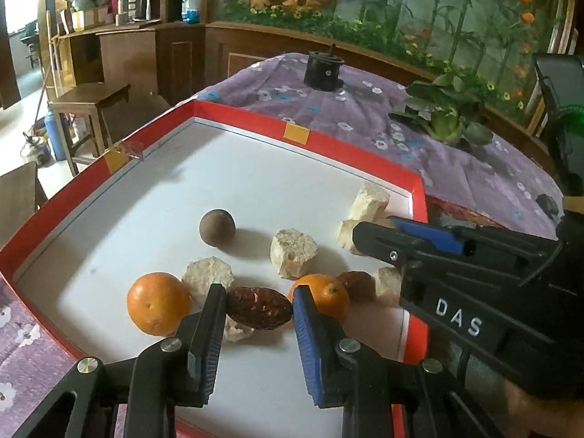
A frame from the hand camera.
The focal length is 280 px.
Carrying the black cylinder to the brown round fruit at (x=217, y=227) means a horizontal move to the left in the frame.
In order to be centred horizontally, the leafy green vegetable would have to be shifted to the left.
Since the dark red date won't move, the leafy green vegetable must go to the left in the image to meet it.
